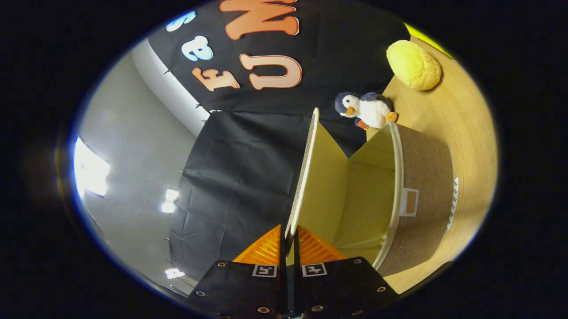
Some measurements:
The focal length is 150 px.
Query: Pixel <327, 78> is how far from the camera? Use cm.
Result: 64cm
Query: Pixel <207, 104> is how far from the camera? Use cm.
Result: 124cm
Query: Pixel <206, 134> is how far from the camera? Use cm.
Result: 131cm
Query: Pixel <204, 260> is how far from the camera? Use cm.
Result: 81cm
